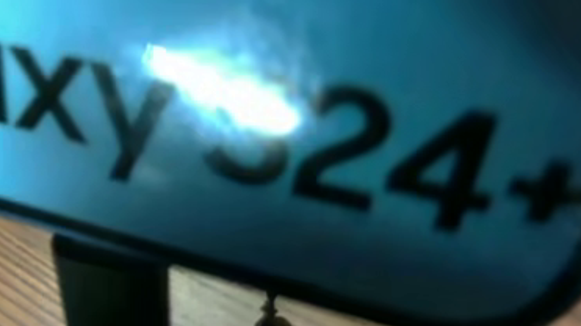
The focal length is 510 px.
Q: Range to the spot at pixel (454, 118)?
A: 1.4in.
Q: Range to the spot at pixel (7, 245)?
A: 9.8in.
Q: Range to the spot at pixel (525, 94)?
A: 1.3in.
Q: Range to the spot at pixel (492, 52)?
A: 1.3in.
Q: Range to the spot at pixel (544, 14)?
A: 1.3in.
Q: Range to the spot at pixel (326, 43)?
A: 1.3in.
